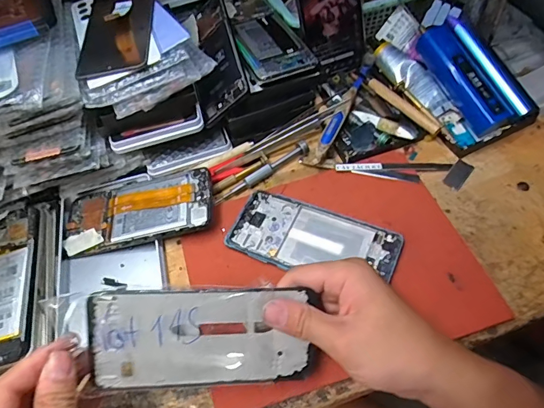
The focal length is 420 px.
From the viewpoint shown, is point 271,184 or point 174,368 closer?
point 174,368

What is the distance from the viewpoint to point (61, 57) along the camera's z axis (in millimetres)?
404

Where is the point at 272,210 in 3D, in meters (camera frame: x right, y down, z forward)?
(0.001, 0.007, 0.428)

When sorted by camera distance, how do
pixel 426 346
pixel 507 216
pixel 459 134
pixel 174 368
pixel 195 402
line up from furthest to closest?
pixel 459 134 > pixel 507 216 > pixel 195 402 > pixel 174 368 > pixel 426 346

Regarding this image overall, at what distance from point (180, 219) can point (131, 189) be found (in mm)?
75

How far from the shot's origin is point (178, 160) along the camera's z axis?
47.0 cm

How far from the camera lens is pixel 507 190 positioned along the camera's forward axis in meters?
0.418

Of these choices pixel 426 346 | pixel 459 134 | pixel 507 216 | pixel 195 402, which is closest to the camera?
pixel 426 346

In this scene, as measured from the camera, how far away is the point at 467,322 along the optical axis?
0.350 metres

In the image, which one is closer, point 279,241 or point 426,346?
point 426,346

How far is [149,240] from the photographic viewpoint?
0.413 metres

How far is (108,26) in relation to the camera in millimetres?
424

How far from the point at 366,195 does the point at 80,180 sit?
302 mm

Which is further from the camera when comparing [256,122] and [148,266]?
[256,122]

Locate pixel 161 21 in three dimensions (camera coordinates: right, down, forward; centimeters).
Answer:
(-11.0, -18.2, 41.8)

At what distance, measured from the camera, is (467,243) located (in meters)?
0.394

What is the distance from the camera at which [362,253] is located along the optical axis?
39.3 cm

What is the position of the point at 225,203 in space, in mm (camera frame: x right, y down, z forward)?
(-50, -1, 447)

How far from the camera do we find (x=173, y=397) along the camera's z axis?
1.128 feet

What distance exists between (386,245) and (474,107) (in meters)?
0.185

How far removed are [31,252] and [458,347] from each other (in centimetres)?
38.3

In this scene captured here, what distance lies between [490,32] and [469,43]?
4.1cm

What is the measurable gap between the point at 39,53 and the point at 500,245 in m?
0.464
